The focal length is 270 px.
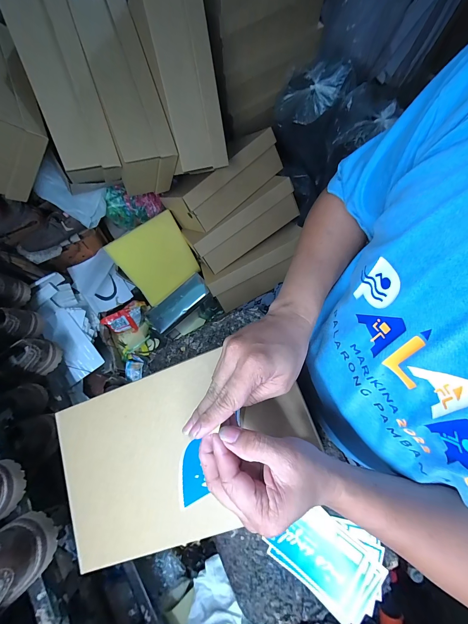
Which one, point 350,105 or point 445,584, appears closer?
point 445,584

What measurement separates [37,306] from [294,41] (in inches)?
41.91

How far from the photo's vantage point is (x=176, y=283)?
0.894 meters

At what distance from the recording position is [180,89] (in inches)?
22.88

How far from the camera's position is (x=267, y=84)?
2.544 ft

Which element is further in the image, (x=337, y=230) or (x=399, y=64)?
(x=399, y=64)

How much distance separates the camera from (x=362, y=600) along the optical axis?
37.4cm

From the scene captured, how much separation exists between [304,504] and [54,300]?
900mm

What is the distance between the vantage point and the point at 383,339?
23.5cm

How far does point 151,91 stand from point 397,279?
68.3cm

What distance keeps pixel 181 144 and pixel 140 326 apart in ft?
1.947

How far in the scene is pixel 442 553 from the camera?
0.813 feet

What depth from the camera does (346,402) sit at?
1.001ft

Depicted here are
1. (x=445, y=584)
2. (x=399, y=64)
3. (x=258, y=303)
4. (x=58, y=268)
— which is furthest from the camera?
(x=399, y=64)

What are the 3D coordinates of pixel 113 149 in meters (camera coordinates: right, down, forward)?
(-0.273, -0.369, 0.606)

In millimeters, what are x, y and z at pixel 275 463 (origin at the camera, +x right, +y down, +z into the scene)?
(35, 128, 224)

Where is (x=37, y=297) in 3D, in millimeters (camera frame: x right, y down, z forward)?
(-598, -45, 811)

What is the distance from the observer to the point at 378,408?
27.5 centimetres

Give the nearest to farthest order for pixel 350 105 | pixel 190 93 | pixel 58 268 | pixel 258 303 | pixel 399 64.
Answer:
pixel 258 303 < pixel 190 93 < pixel 350 105 < pixel 58 268 < pixel 399 64

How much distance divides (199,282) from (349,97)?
0.696m

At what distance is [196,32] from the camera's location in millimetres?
542

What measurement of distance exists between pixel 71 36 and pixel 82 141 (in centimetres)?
18.5

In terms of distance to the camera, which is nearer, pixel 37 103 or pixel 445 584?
pixel 445 584
